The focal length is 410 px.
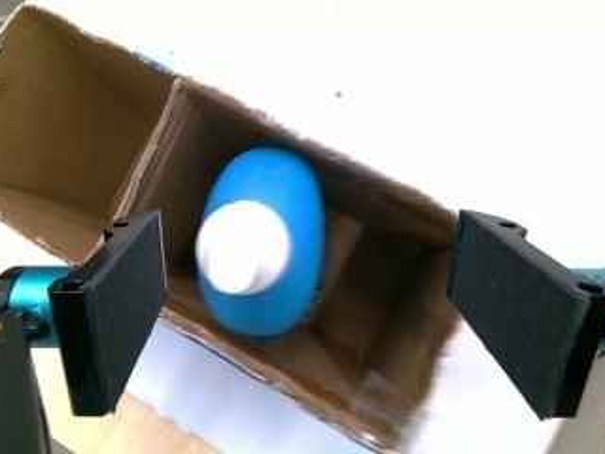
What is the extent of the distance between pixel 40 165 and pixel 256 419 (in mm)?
244

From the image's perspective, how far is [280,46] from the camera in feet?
1.157

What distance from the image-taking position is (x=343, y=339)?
1.042ft

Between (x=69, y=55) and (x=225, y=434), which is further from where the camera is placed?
(x=225, y=434)

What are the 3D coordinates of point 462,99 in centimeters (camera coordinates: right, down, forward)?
(12.7, -10.2, 33.7)

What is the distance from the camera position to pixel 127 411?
1.088 feet

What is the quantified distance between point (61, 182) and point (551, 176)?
363 millimetres

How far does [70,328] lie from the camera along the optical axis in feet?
0.217

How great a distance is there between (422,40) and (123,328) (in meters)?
0.344

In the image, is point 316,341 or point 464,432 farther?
point 464,432

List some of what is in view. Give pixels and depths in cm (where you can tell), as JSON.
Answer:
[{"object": "blue bottle", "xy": [267, 241]}, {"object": "cardboard divider", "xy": [155, 161], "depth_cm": 18.4}]

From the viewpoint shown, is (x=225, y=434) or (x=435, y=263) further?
(x=225, y=434)

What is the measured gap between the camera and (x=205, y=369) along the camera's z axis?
13.02 inches

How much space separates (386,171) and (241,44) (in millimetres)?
168

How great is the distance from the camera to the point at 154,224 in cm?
9.6

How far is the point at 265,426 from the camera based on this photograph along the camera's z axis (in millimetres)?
323

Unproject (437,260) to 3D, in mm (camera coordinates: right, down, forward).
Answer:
(75, 19, 236)

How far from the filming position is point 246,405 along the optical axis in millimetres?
326
